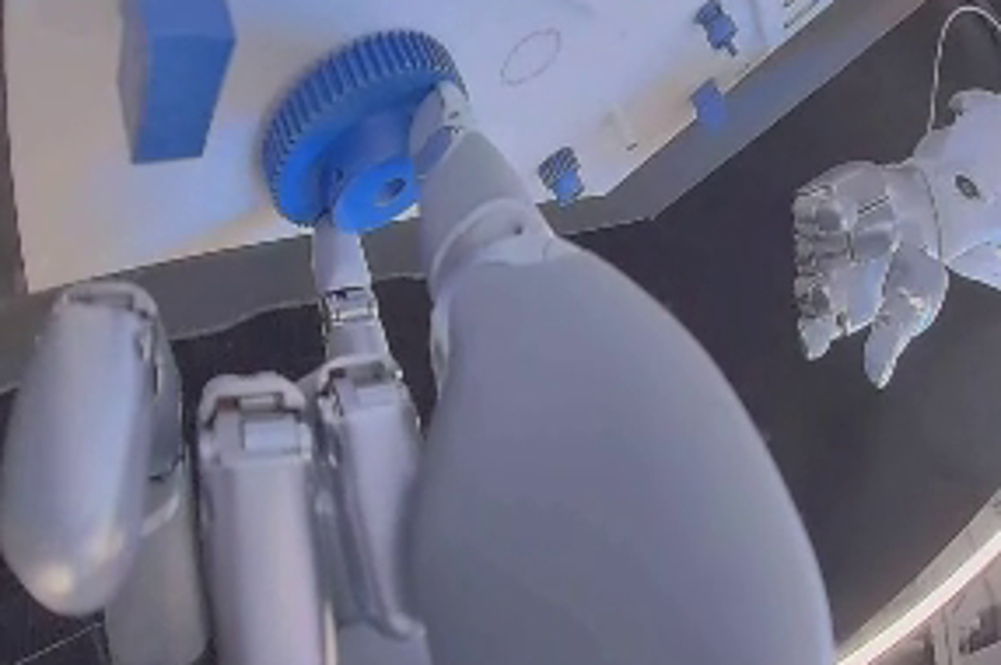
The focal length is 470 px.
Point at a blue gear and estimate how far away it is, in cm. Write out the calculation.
Position in the image: (334, 141)
Opposite edges: (314, 222), (397, 33)
Apparent span = √((397 − 314)² + (222 − 33)²) = 206 px
Actual span ≈ 5.0 cm
Distance = focal length × actual span / apparent span = 470 × 5.0 / 206 = 11.4 cm
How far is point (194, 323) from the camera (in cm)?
18.4
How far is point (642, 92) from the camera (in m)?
0.229
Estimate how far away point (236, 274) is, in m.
0.173
